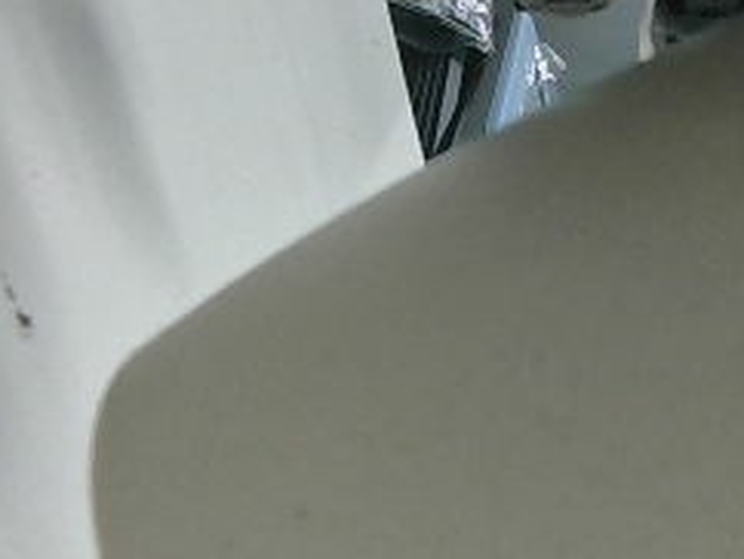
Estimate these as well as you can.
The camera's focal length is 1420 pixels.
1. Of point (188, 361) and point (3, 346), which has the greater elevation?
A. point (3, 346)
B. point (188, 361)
B
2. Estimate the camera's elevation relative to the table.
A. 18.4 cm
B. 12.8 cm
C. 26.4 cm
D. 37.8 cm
B
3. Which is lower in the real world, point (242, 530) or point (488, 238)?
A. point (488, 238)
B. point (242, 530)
B
